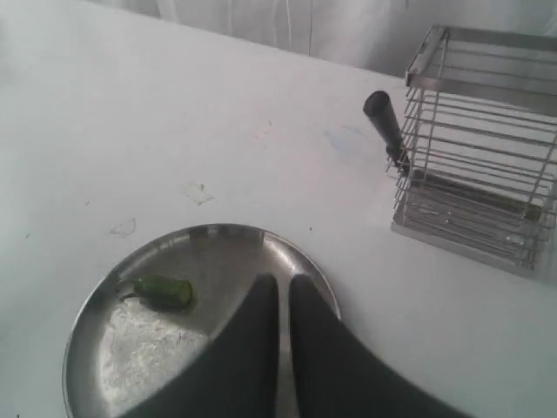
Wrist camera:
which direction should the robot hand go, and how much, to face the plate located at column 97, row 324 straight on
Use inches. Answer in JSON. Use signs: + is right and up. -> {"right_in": -7.0, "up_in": -8.0}
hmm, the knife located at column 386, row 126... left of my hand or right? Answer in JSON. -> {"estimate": "right"}
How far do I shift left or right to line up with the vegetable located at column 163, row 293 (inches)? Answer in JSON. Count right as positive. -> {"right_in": -4.6}
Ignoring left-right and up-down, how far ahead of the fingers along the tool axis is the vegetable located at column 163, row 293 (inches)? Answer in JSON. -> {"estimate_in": 11.2}
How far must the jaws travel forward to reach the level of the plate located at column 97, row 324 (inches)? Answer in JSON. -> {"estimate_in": 10.2}
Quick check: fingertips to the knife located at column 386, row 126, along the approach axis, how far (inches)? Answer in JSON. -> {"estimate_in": 10.9}
